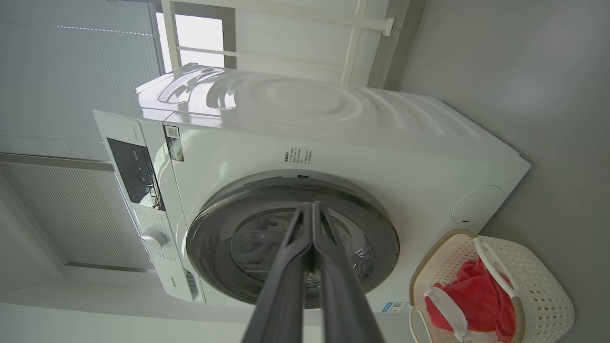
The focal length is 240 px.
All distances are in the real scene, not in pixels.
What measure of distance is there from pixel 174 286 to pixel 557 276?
36.03 inches

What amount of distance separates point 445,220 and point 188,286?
0.72m

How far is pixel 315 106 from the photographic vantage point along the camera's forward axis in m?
0.57

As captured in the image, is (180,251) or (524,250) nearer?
(524,250)

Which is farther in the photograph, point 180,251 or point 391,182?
point 180,251

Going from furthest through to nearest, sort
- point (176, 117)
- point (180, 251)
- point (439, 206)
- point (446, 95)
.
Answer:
1. point (446, 95)
2. point (180, 251)
3. point (439, 206)
4. point (176, 117)

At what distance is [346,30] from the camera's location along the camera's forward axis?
1.17 m

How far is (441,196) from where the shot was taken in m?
0.48

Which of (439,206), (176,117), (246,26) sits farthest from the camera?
(246,26)

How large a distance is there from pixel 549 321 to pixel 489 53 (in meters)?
0.65

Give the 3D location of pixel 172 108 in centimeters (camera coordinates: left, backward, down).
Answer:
(24.9, -44.5, -15.8)

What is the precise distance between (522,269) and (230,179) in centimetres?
54.7

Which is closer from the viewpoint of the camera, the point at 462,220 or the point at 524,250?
the point at 524,250

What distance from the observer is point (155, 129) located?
40.6 centimetres

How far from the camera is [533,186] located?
0.46 m

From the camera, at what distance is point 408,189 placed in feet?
1.55

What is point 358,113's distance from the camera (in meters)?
0.56

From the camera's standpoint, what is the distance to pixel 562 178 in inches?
16.02

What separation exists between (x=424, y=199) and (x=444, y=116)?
309 mm

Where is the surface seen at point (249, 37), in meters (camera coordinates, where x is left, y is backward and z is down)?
(0.278, -1.208, -0.802)

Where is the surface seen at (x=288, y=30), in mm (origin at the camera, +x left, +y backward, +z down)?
(72, -1182, -824)

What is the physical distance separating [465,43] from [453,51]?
5.4 centimetres

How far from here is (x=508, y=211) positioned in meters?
0.51
